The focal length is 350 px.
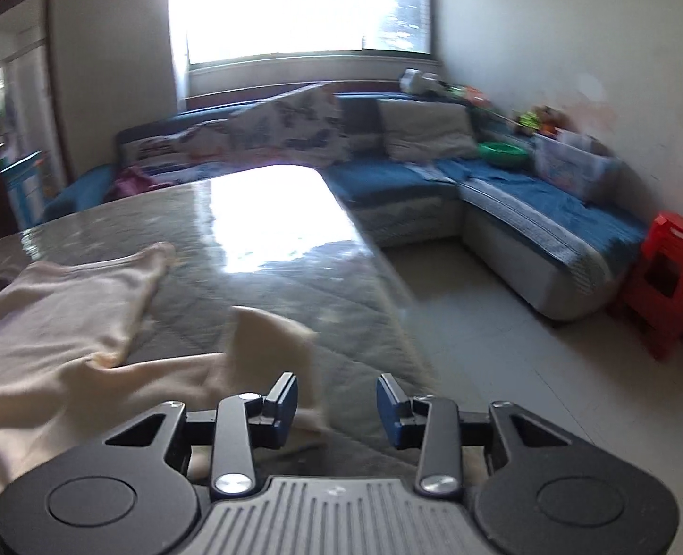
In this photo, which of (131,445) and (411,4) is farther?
(411,4)

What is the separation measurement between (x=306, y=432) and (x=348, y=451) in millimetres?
27

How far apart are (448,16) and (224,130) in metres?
2.138

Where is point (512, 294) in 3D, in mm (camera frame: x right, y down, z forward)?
(734, 66, 1378)

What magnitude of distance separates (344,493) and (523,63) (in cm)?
250.7

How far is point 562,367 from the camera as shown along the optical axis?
1028 millimetres

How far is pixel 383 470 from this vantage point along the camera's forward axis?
16.4cm

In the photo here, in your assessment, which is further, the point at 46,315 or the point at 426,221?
the point at 426,221

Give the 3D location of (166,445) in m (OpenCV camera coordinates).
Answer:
(-0.038, 0.036, 0.062)

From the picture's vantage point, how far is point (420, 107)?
6.273 feet

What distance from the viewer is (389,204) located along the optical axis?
1.510 meters

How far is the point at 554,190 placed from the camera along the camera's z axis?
1.451 meters

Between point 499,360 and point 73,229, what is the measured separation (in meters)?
1.230

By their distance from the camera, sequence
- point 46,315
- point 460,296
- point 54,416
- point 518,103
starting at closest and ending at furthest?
1. point 54,416
2. point 46,315
3. point 460,296
4. point 518,103

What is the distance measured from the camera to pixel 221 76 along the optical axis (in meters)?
2.183

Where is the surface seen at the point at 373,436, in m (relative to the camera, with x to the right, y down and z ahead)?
(0.018, 0.090, 0.183)

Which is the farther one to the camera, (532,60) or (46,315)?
(532,60)

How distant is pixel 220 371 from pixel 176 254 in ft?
0.707

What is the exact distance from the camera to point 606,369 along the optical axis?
99.1cm

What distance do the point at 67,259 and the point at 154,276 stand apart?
0.203 meters

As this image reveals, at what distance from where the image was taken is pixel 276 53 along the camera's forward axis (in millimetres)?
2328

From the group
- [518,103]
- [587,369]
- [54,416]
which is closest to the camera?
[54,416]

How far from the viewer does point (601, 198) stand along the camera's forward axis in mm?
1339
